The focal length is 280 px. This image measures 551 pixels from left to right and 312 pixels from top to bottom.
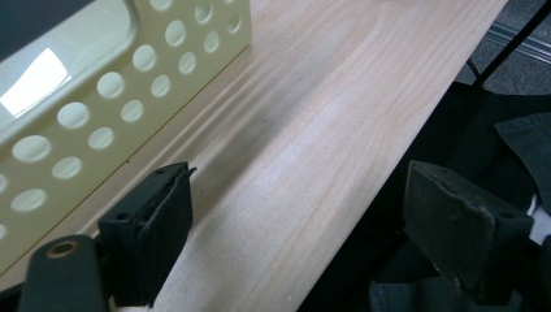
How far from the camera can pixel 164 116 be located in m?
0.127

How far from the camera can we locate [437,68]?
142 millimetres

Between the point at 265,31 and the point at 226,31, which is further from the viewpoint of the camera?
the point at 265,31

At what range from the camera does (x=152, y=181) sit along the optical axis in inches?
3.14

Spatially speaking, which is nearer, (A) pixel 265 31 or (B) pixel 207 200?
(B) pixel 207 200

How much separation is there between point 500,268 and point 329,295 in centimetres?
14.2

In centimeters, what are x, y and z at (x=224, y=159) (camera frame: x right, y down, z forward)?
(-2.3, 0.1, 12.4)

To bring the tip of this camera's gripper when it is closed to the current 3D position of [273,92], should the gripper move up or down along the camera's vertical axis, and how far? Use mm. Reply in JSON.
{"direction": "up", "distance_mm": 38}

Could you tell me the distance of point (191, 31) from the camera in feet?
0.360

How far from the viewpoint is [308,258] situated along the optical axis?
0.105 meters

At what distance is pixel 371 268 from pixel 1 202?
0.196m

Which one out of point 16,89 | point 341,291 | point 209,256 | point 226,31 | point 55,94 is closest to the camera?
point 55,94

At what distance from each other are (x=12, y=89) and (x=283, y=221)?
6.23 inches

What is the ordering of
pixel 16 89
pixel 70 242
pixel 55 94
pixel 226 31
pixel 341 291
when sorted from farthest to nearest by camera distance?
pixel 341 291, pixel 16 89, pixel 226 31, pixel 55 94, pixel 70 242

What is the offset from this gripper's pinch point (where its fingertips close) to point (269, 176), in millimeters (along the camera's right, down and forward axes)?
(-12, 1, 6)

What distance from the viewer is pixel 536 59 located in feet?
3.772

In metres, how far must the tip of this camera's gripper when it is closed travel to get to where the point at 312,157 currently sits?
0.013

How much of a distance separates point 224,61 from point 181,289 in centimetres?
10.3

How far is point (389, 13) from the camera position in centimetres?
16.0

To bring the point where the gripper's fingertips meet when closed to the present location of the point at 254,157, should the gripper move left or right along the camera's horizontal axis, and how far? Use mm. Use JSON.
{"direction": "left", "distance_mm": 19}

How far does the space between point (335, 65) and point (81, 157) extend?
0.120 meters

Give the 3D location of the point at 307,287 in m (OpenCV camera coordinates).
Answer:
(0.011, 0.047, 0.101)

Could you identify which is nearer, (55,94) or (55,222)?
(55,94)

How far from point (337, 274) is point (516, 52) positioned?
146.7cm

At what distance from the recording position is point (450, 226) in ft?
0.241

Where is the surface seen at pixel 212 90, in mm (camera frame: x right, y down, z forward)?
(-31, -33, 140)

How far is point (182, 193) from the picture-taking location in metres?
0.086
